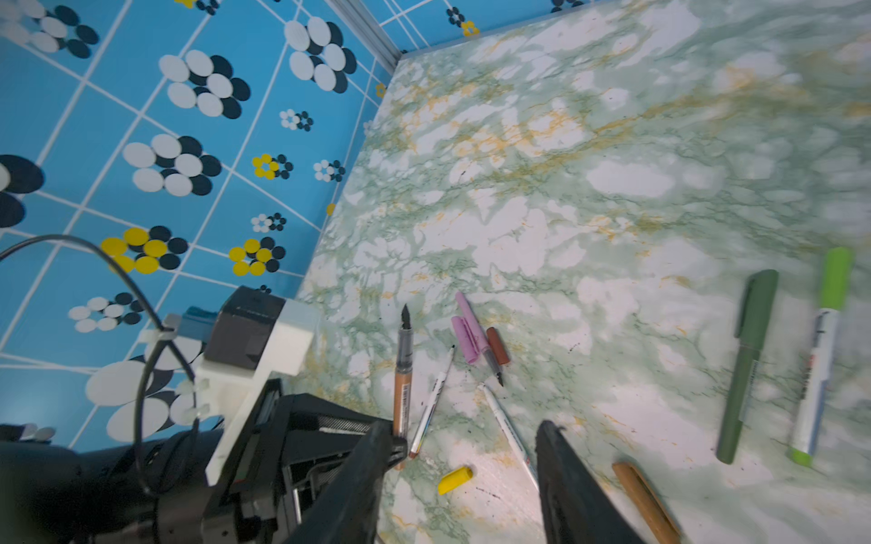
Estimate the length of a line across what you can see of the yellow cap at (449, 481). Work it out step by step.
Actual size: about 4.3 cm
Endpoints: (437, 489), (471, 470)
Size in pixels = sqrt((471 - 437)^2 + (489 - 470)^2) = 39 px
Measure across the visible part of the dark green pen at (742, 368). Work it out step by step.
Actual size: about 13.8 cm
Endpoints: (721, 461), (765, 270)
Size in pixels = sqrt((765 - 721)^2 + (461 - 270)^2) = 196 px
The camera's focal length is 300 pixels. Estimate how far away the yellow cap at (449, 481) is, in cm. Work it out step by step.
Distance from the camera = focal length * actual size / size in pixels = 300 * 4.3 / 39 = 33.1 cm
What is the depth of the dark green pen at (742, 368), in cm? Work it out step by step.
Distance from the camera = focal length * actual size / size in pixels = 300 * 13.8 / 196 = 21.1 cm
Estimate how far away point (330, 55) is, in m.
0.656
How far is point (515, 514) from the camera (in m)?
0.288
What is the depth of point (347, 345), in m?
0.497
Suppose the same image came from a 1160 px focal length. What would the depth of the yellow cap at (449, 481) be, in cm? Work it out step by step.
Distance from the camera = focal length * actual size / size in pixels = 1160 * 4.3 / 39 = 127.9 cm
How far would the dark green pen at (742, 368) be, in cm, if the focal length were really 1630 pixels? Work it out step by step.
Distance from the camera = focal length * actual size / size in pixels = 1630 * 13.8 / 196 = 114.8 cm
